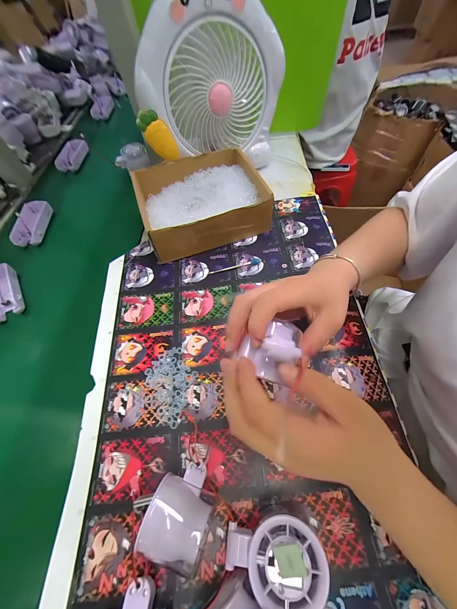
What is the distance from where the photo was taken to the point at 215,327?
34.1 cm

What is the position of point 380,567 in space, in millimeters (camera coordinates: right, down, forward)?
(137, 238, 214)

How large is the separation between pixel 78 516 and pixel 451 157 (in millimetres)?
580

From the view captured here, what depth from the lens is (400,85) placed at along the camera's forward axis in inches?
51.99

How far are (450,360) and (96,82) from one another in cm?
113.9

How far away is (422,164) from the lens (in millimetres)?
1020

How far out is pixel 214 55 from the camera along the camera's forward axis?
37.7 centimetres

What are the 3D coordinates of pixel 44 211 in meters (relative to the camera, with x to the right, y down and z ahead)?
(-0.375, -0.191, 0.484)

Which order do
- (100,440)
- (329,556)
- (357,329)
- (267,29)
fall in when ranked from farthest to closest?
(267,29)
(357,329)
(100,440)
(329,556)

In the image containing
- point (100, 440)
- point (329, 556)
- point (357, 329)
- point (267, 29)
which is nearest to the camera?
point (329, 556)

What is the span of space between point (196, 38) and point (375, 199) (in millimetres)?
1379

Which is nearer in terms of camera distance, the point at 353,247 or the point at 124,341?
the point at 353,247

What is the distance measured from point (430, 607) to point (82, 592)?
0.995ft

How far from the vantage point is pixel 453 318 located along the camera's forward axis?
21.2cm

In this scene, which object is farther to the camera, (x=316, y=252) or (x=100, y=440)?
(x=316, y=252)

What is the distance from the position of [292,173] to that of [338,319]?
416 mm

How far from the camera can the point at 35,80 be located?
26.86 inches

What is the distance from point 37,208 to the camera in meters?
0.497

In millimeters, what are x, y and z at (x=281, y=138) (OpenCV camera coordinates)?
(126, -398, 568)

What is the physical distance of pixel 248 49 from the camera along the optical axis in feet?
1.351

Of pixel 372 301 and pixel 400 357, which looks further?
pixel 372 301

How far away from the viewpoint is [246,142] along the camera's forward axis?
481mm

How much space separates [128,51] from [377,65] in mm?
846
